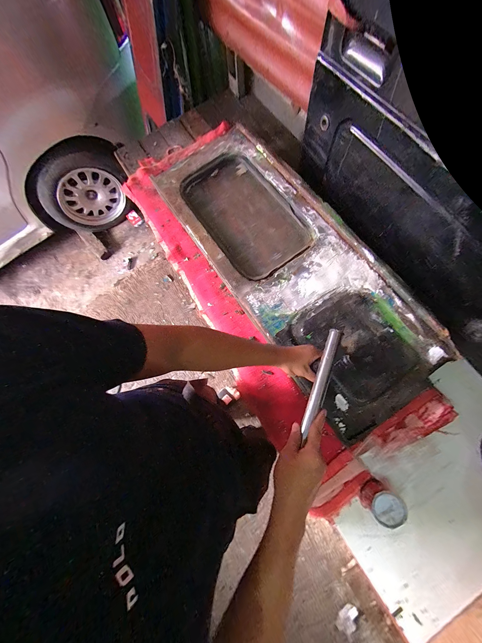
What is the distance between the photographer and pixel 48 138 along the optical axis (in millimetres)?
1140

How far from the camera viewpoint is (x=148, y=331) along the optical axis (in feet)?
1.150

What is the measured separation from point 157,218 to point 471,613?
1.321 metres

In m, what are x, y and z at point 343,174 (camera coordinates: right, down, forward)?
(0.293, -0.417, 0.638)

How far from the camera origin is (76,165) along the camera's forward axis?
50.59 inches

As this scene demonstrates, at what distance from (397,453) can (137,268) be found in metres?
1.607

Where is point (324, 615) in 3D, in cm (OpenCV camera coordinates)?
(37.8, 133.5, 101.8)

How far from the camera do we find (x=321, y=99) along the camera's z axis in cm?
56.2

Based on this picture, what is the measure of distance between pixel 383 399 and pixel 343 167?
62.9cm

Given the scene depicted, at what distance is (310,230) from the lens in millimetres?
676

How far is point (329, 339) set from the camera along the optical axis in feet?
1.428

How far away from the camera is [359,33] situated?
0.430 metres

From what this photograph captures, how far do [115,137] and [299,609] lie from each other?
260.7cm

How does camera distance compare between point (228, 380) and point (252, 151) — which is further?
point (228, 380)

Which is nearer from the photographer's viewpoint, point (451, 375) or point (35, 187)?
point (451, 375)

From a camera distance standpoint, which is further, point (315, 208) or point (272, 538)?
point (315, 208)

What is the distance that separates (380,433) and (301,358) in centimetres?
32.3

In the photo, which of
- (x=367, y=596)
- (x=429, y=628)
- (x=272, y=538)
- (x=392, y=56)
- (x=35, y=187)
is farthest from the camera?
(x=35, y=187)

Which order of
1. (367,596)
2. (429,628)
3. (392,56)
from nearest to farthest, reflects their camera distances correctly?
(392,56) < (429,628) < (367,596)

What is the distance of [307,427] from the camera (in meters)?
0.389

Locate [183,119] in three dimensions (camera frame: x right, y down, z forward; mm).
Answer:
(-227, -802, 888)

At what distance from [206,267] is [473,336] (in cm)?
73.6

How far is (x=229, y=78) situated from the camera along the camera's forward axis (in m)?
0.908
